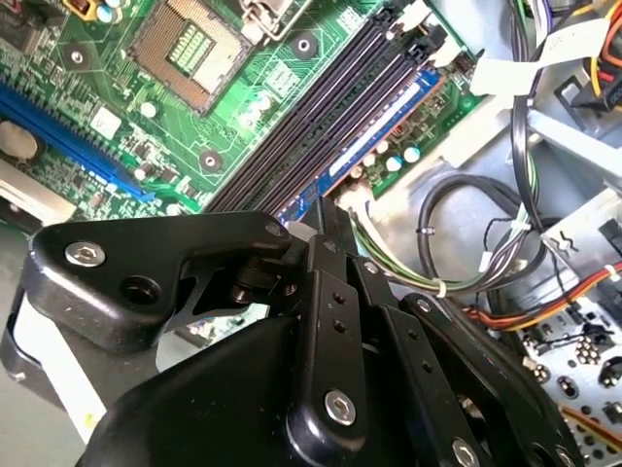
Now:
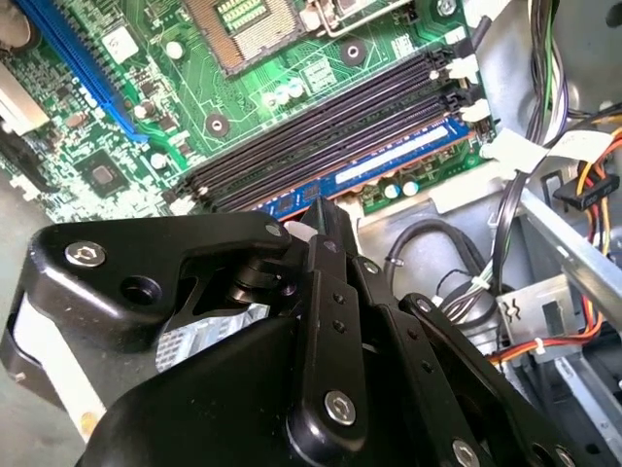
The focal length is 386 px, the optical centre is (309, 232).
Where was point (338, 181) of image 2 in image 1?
[332, 173]
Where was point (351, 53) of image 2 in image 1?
[303, 48]
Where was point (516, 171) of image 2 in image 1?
[514, 97]
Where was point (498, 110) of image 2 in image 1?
[477, 41]
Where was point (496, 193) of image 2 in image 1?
[509, 125]
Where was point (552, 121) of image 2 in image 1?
[537, 28]
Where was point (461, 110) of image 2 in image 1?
[430, 58]
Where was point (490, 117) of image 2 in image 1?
[467, 52]
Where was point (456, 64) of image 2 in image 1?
[406, 15]
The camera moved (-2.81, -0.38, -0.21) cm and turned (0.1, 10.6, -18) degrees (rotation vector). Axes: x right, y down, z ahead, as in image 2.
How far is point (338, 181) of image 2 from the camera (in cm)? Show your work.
Match in image 1: (332, 173)
Lens distortion: small
Corrected for the turn = (332, 173) rotated by (-0.1, -10.6, 18) degrees = (279, 172)
Shift in x = 279 − 338 = -59 px
Pixels from centre = 279 − 309 = -30 px
Depth = (focal length × move right − pixels from centre × move ahead) / shift = (386 × (-2.81) − (-30) × (-0.21)) / (-59) = (-1084.66 − 6.3) / (-59) = -1090.96 / (-59) = 18.5 cm
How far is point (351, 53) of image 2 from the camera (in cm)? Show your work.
Match in image 1: (303, 48)
Lens distortion: small
Corrected for the turn = (303, 48) rotated by (-0.1, -10.6, 18) degrees = (290, 44)
Shift in x = 290 − 351 = -61 px
Pixels from centre = 290 − 309 = -19 px
Depth = (focal length × move right − pixels from centre × move ahead) / shift = (386 × (-2.81) − (-19) × (-0.21)) / (-61) = (-1084.66 − 3.99) / (-61) = -1088.65 / (-61) = 17.8 cm
